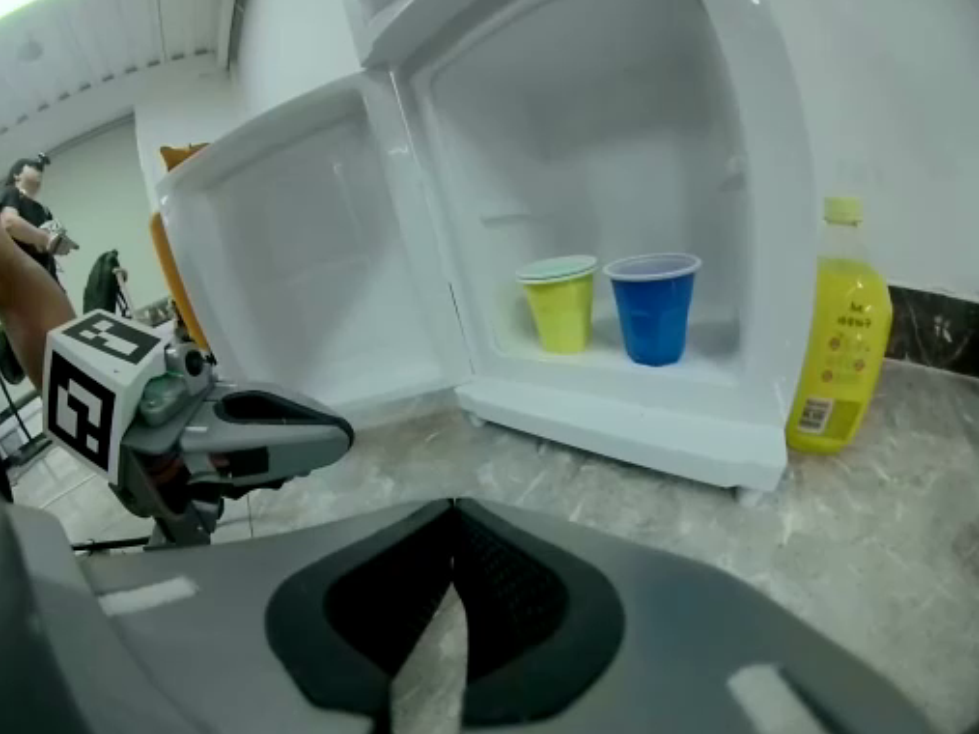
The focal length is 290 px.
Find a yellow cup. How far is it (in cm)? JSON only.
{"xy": [560, 302], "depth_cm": 24.6}
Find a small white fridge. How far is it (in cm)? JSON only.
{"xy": [616, 422], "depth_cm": 21.5}
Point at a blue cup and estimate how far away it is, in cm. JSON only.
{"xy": [651, 310], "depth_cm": 18.9}
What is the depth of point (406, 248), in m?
0.273
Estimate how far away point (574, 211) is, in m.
0.329
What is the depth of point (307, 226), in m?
0.291
